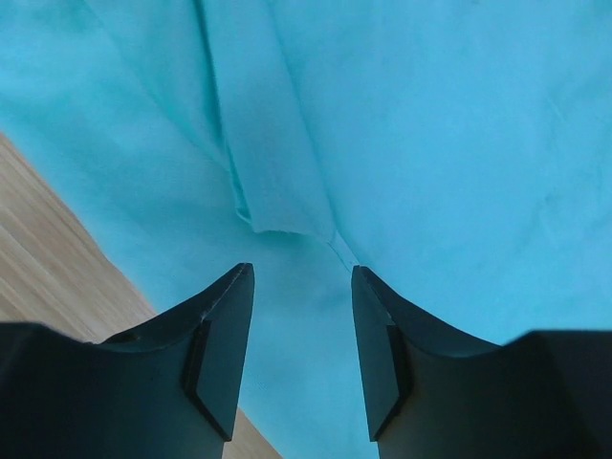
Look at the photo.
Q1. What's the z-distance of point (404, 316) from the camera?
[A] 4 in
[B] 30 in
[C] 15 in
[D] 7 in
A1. [A]

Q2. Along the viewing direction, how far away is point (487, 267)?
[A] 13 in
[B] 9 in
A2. [B]

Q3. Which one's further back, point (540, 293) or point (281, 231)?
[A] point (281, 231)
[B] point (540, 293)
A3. [B]

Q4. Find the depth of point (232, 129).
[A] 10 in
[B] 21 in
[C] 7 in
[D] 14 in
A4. [C]

